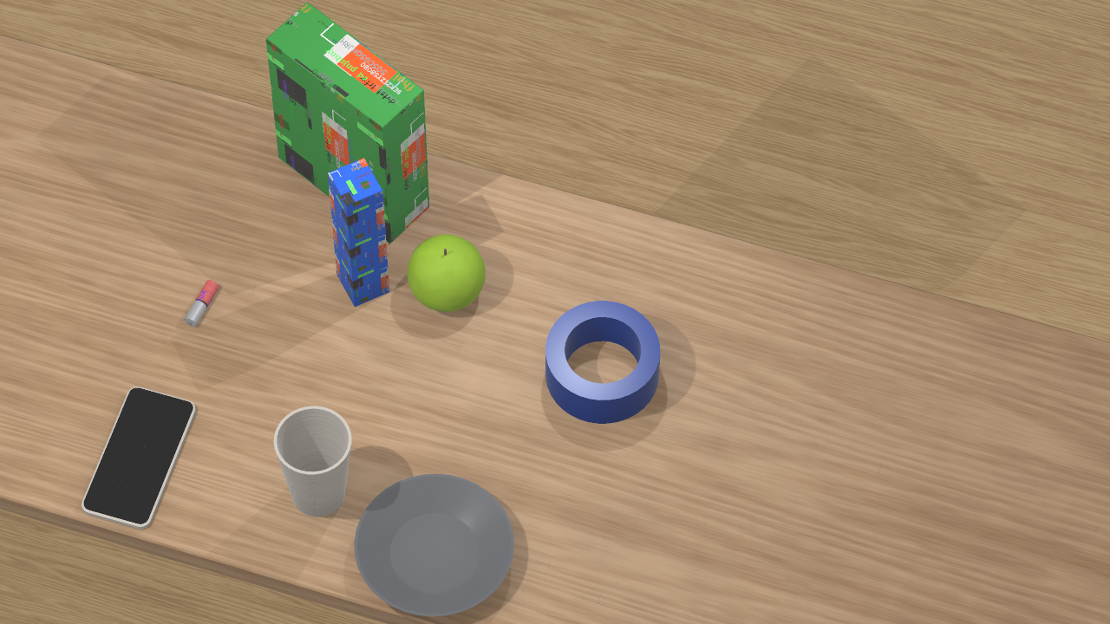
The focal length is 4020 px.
| the phone located at <139, 458> depth (from camera) | 397 cm |
| depth reading for the spot at <440, 542> | 392 cm |
| the phone located at <139, 458>–the spot at <318, 493> distance | 20 cm |
| est. distance the spot at <337, 269> to the box located at <348, 113> | 19 cm |
| the box located at <348, 113> depth estimate | 395 cm |
| the spot at <318, 493> camera depth | 389 cm |
